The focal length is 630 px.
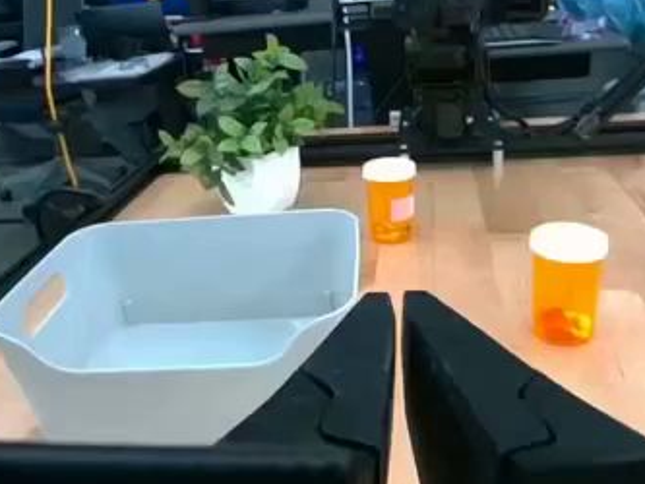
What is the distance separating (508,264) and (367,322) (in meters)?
0.425

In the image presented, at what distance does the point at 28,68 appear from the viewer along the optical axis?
2.046 metres

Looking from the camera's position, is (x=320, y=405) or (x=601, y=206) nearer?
(x=320, y=405)

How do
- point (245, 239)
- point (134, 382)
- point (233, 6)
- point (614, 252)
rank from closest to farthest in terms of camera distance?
point (134, 382) < point (245, 239) < point (614, 252) < point (233, 6)

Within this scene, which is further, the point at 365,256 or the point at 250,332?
the point at 365,256

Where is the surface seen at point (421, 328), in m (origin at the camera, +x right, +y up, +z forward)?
(0.014, -0.012, 0.089)

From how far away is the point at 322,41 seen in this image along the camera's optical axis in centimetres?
105.3

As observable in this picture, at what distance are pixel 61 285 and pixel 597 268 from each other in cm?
32.7

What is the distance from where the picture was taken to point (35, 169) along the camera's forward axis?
336.5 centimetres

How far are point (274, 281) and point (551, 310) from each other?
0.180 metres

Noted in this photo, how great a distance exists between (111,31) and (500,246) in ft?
6.526

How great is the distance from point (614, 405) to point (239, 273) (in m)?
0.243

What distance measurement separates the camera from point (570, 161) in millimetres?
700

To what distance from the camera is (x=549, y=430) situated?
0.061 meters

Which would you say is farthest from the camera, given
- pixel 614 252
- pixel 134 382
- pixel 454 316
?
pixel 614 252

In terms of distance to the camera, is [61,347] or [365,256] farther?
[365,256]

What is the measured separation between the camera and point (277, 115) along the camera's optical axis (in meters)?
0.569

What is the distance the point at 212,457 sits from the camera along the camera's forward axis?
3.5 cm

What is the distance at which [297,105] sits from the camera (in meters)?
0.566

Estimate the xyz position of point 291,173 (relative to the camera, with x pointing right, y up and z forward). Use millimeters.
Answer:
(-30, 68, 611)

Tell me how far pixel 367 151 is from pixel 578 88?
514mm

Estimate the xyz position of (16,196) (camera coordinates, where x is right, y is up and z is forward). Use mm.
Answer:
(-1533, 229, 3113)

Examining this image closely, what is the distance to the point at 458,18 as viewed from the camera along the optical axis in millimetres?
524
